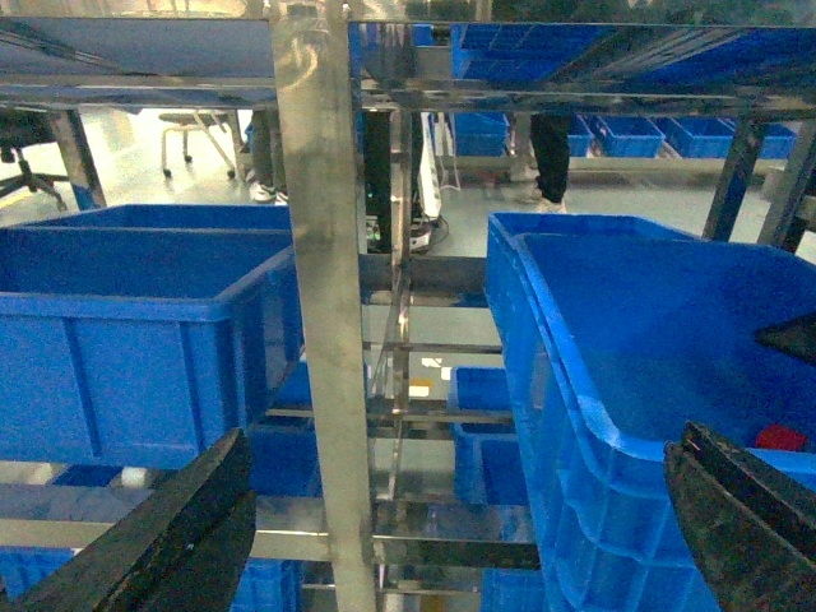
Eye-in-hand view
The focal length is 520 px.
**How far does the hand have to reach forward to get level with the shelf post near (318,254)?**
20.8 centimetres

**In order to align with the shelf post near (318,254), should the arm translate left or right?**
left

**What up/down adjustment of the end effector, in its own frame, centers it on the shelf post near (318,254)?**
5.4 centimetres down

